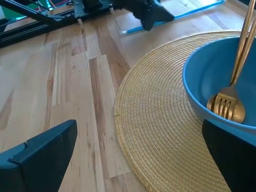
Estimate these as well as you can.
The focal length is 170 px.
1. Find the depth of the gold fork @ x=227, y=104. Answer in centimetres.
~23.6 cm
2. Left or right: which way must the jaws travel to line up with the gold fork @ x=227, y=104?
right
